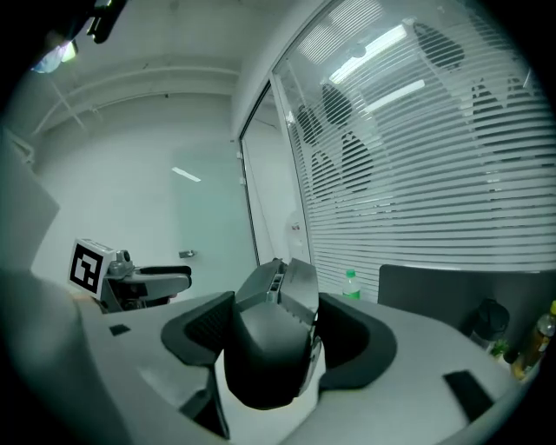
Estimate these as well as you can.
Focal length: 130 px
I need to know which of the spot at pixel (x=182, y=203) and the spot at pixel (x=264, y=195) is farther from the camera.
the spot at pixel (x=264, y=195)
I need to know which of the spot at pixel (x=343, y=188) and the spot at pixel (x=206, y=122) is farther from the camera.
the spot at pixel (x=206, y=122)
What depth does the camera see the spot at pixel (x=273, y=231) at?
1.77 meters
